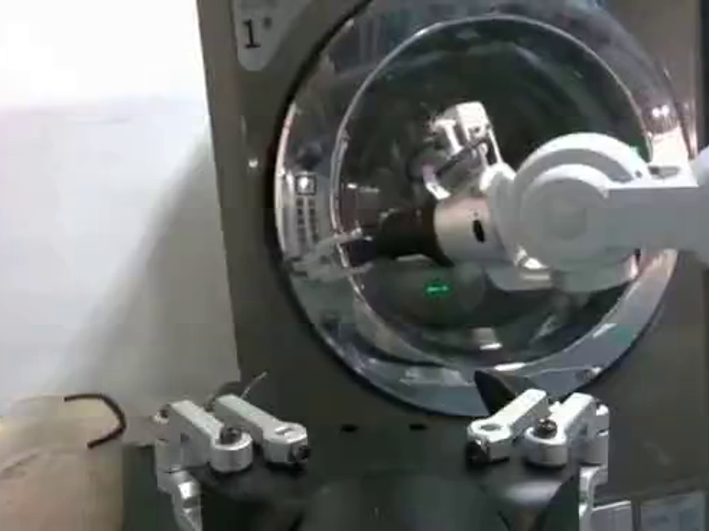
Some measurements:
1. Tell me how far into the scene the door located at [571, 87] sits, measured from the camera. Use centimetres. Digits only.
59.4
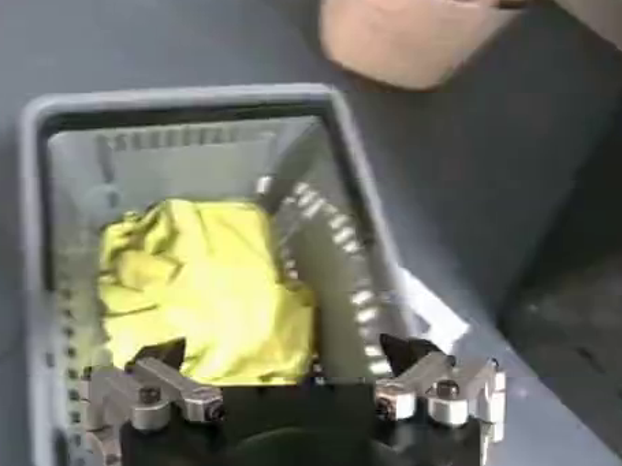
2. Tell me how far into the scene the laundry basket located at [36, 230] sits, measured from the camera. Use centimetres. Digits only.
31.8
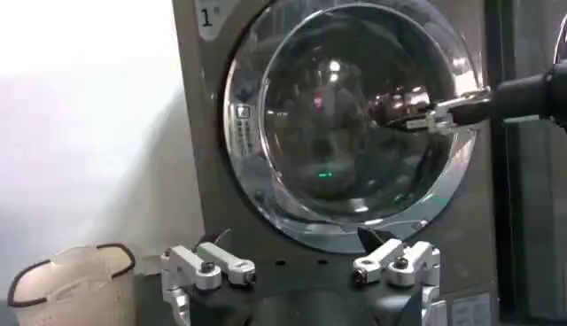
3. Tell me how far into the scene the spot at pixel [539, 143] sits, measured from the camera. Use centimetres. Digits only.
65.7
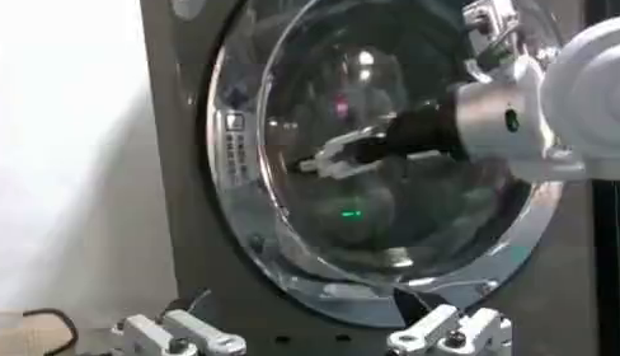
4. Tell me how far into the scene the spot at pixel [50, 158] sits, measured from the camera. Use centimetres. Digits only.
115.1
